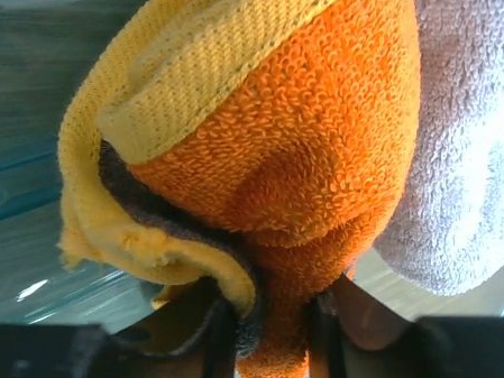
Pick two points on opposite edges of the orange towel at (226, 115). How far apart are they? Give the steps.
True size ≈ 6.6 cm
Opposite edges: (95, 65), (403, 183)
Apparent size = sqrt((403 - 95)^2 + (183 - 65)^2) = 330 px
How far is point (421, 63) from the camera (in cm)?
10.8
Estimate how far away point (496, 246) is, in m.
0.148
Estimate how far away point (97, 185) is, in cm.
9.0
